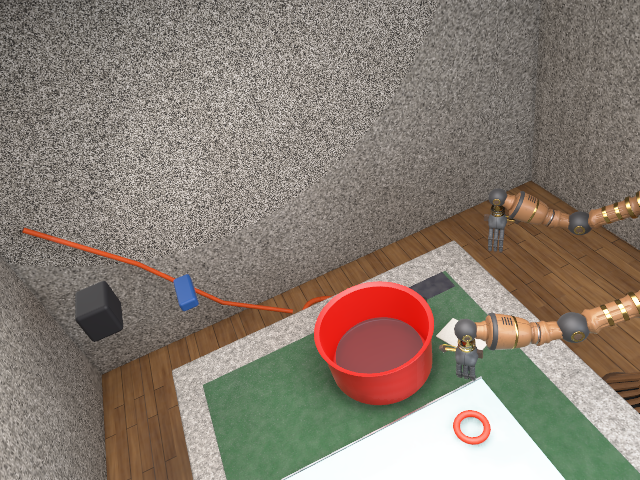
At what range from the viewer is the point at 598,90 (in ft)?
10.330

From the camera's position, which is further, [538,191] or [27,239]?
[538,191]

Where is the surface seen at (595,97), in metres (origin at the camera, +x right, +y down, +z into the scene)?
(1.737, -0.898, 3.193)

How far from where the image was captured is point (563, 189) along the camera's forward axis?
3847 millimetres

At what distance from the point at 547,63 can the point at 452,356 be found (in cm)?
236.1

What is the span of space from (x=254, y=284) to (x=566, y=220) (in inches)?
87.36

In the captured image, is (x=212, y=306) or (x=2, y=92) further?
(x=212, y=306)

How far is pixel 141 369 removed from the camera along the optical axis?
3559 mm

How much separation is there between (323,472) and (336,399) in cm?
31.2

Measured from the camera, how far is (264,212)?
3378 mm

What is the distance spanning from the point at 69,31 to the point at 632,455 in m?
2.924

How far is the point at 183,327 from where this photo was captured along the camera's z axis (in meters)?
3.652

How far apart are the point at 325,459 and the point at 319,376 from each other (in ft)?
1.259

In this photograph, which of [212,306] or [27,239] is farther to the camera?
[212,306]

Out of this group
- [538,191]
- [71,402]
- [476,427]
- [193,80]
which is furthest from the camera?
[538,191]

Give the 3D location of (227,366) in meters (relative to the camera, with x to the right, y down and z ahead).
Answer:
(-0.439, 0.600, 2.401)

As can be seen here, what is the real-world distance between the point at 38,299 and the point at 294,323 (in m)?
1.708

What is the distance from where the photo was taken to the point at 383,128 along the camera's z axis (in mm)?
3370

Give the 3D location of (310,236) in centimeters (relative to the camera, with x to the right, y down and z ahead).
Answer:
(-6.8, -2.5, 363.5)

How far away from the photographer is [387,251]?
3.916 m

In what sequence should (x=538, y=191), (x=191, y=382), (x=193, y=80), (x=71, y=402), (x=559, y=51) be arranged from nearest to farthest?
(x=191, y=382) → (x=193, y=80) → (x=71, y=402) → (x=559, y=51) → (x=538, y=191)

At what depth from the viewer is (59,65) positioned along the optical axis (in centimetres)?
247.5

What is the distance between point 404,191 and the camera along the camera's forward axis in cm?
373.5
